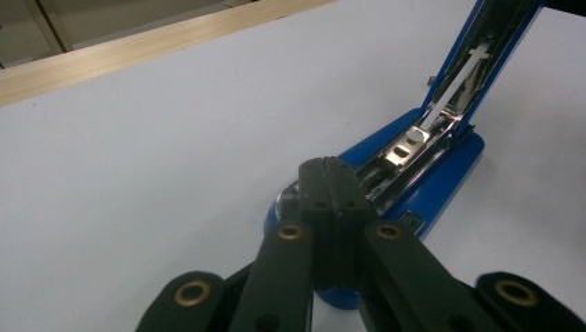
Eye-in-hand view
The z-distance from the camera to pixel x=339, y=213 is 7.9 centimeters.
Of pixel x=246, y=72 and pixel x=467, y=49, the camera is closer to pixel x=467, y=49.
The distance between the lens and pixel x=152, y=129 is 18.0 centimeters.
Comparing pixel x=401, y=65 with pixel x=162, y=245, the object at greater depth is pixel x=401, y=65.
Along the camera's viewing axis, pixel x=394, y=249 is 6.5 centimeters out.
